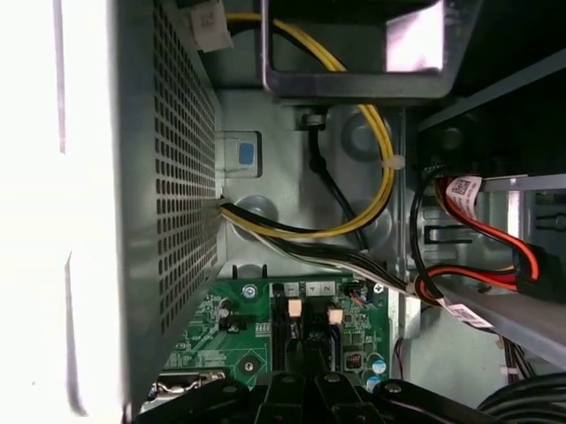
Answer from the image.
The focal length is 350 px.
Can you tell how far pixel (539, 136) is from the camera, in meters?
0.11 meters
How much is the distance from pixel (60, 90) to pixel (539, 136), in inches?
5 inches
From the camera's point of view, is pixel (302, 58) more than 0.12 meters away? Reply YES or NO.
YES
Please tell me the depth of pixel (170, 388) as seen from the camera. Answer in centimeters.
19 centimeters
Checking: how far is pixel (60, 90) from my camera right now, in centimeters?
5 centimeters
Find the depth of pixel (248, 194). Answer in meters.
0.20 meters
